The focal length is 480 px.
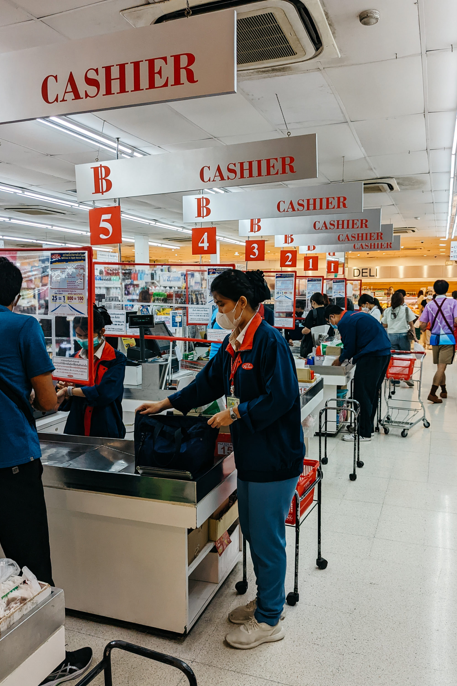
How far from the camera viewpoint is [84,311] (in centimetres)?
290

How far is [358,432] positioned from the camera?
15.8 feet

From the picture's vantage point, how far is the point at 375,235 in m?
9.74

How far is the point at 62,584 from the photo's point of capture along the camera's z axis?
271 cm

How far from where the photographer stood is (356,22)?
3842mm

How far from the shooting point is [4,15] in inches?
148

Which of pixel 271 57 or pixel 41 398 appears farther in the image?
pixel 271 57

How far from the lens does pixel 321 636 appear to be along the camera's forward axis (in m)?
2.57

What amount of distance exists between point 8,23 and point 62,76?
1.96m

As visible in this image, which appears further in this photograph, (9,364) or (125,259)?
(125,259)

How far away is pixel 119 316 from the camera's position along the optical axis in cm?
619

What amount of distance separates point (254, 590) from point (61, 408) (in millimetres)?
1749

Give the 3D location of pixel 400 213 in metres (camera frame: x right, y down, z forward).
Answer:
(4.53, -3.42, 12.75)

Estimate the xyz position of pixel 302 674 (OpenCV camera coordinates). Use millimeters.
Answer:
(352, 1585, 2308)

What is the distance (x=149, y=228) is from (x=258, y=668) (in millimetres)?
14215

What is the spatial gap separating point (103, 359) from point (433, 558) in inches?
104

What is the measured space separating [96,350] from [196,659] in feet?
5.92

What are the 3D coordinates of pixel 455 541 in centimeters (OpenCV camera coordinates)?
(168, 147, 358)

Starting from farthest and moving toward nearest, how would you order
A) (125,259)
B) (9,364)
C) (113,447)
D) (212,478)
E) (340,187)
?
(125,259), (340,187), (113,447), (212,478), (9,364)

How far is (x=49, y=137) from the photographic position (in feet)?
22.0

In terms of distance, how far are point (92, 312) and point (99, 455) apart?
0.85m

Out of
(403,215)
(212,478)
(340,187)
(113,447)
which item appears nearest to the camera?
(212,478)

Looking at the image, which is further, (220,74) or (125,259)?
(125,259)
